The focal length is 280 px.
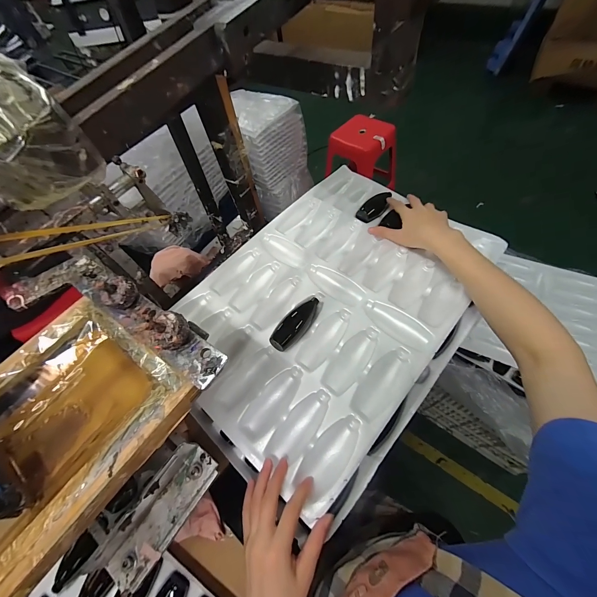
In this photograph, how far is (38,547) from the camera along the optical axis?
18.0 cm

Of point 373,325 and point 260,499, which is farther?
point 373,325

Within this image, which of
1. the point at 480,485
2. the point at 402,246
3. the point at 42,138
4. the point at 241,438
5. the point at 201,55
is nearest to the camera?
the point at 42,138

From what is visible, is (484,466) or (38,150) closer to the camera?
(38,150)

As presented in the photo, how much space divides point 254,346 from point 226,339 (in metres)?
0.051

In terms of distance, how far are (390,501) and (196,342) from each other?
0.547 m

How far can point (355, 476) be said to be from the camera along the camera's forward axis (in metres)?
0.360

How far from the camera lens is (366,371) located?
0.395m

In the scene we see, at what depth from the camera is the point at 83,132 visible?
18.0 centimetres

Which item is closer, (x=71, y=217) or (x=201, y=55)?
(x=201, y=55)

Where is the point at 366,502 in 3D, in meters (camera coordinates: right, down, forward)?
(0.130, 0.388, 0.532)

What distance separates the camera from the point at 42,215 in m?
0.322

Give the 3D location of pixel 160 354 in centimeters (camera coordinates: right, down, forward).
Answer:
(-11.4, 4.6, 23.3)

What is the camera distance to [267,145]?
59.15 inches

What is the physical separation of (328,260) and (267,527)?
0.383 meters

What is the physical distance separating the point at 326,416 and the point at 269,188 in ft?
4.956

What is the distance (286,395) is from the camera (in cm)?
39.8

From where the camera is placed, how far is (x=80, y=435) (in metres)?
0.234

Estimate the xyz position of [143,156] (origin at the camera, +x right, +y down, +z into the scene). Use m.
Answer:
(-0.572, -0.525, 1.035)

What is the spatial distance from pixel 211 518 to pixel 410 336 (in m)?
0.403

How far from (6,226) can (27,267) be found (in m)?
0.052

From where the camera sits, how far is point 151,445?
0.698ft

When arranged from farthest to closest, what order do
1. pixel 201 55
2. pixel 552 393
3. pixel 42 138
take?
pixel 552 393 → pixel 201 55 → pixel 42 138
